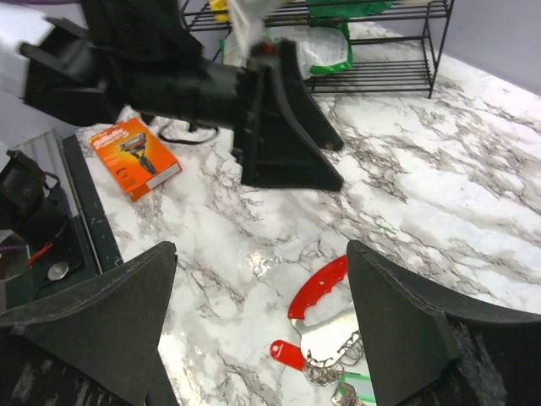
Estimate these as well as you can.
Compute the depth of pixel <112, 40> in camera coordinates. 250mm.
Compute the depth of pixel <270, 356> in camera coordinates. 371mm.
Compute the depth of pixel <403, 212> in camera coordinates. 456mm.
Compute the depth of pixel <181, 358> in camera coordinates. 384mm.
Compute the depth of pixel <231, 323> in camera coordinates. 400mm.
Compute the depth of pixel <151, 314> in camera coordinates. 119mm.
